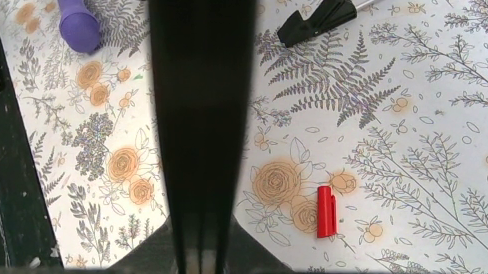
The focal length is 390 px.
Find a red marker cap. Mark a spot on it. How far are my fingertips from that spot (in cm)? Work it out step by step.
Where the fingertips would meet: pixel (203, 203), depth ≈ 14.9 cm
Red marker cap: pixel (328, 228), depth ≈ 30.8 cm
Ahead = object depth − fingertip depth = 30.8 − 14.9 = 15.9 cm
Right of the fingertips ≈ 9.7 cm
Down from the fingertips ≈ 4.1 cm
Total distance = √(ahead² + right² + down²) = √(15.9² + 9.7² + 4.1²) = 19.1 cm
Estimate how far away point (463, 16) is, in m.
0.329
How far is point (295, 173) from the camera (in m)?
0.342
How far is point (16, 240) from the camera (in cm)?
45.4
